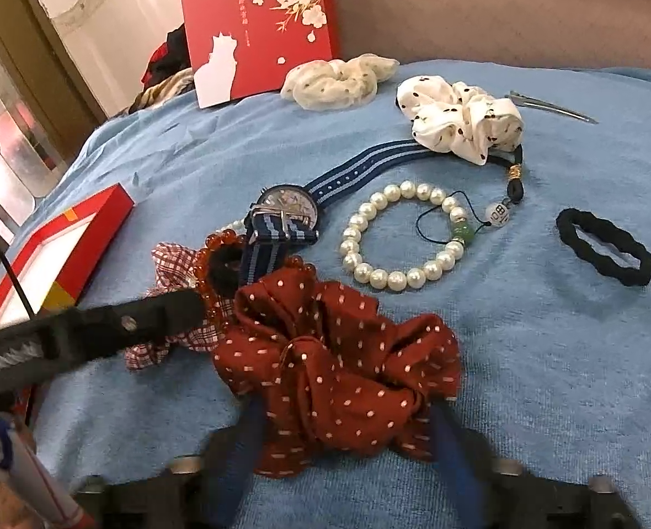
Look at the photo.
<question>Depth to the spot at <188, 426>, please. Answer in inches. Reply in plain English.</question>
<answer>5.3 inches.</answer>
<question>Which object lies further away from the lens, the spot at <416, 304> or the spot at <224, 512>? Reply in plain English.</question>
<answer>The spot at <416, 304> sits farther back.</answer>
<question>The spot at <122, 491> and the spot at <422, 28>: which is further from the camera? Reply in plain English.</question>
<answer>The spot at <422, 28>, I'd say.</answer>
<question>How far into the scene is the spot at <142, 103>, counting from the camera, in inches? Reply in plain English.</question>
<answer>Estimated at 26.0 inches.</answer>
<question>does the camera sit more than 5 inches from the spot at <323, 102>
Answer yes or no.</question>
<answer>yes</answer>
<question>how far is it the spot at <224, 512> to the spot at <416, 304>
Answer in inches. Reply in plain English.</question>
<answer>Looks like 4.5 inches.</answer>
